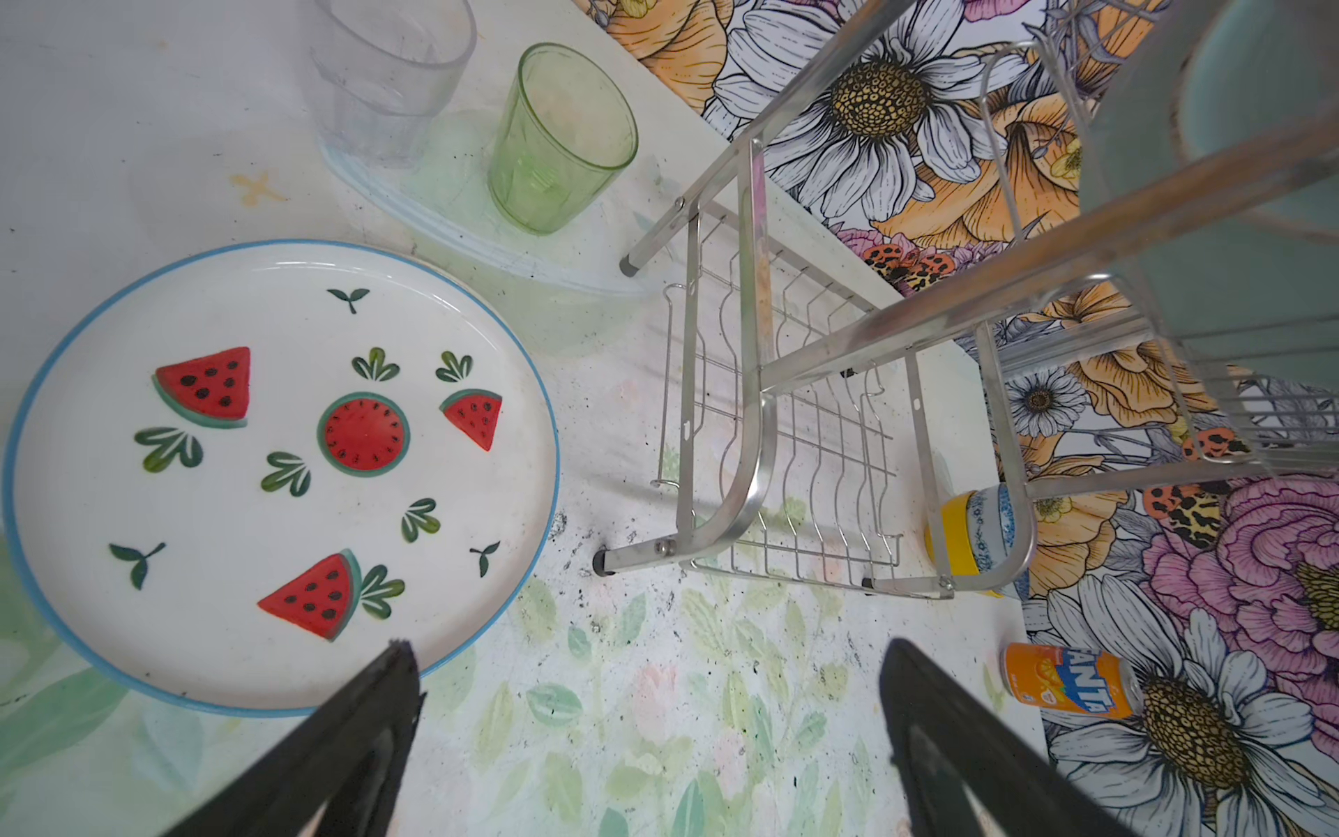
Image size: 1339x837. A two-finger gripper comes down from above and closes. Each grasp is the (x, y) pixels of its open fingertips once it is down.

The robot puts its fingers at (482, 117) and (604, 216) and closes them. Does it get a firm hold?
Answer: Yes

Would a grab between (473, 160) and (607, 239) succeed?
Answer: No

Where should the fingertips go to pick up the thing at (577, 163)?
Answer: [[490, 103], [609, 205]]

